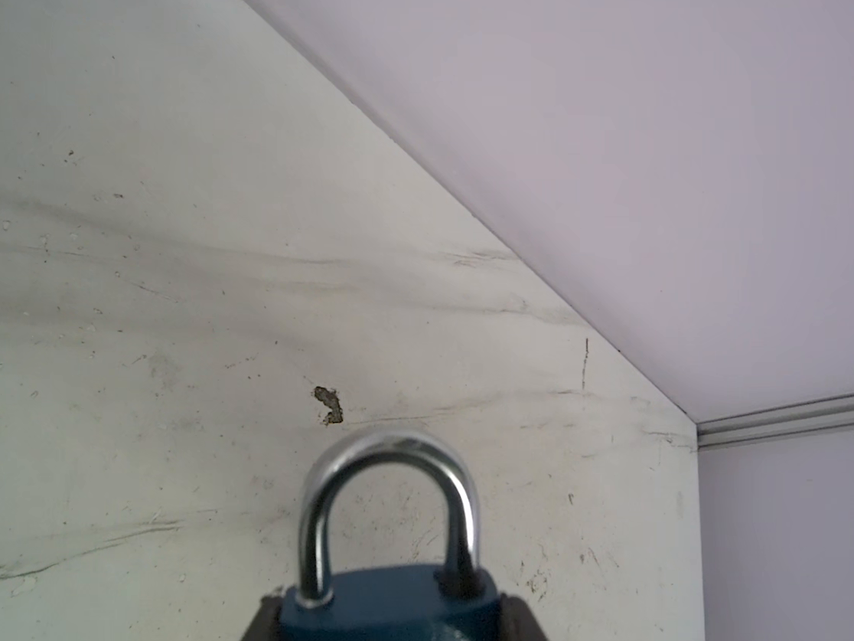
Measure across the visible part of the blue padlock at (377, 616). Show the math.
Actual size ~ 3.5 cm
Opposite edges: (280, 616), (498, 616)
Size in the image = 498 - 280 = 218 px
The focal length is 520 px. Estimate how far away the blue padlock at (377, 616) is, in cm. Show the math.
Depth = focal length * actual size / size in the image = 520 * 3.5 / 218 = 8.3 cm
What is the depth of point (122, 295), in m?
0.33
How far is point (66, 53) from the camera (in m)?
0.35
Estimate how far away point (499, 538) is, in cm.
46.9
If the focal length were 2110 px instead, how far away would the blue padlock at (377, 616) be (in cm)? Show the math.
Depth = focal length * actual size / size in the image = 2110 * 3.5 / 218 = 33.9 cm
